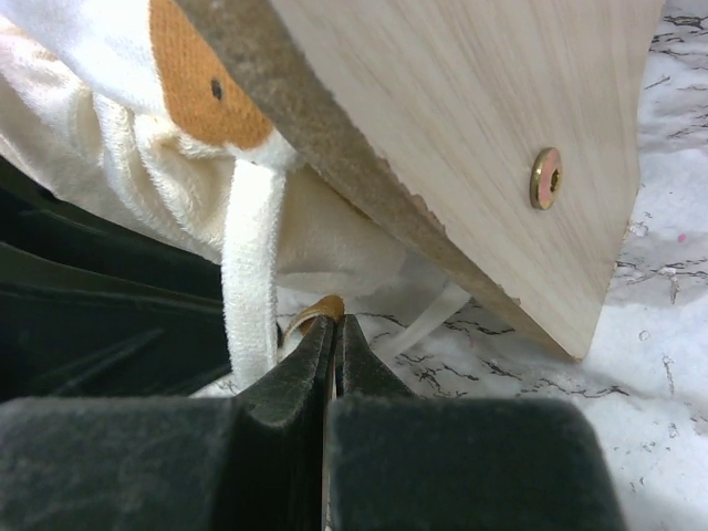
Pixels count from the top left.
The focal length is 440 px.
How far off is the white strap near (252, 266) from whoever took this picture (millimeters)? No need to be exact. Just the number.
87

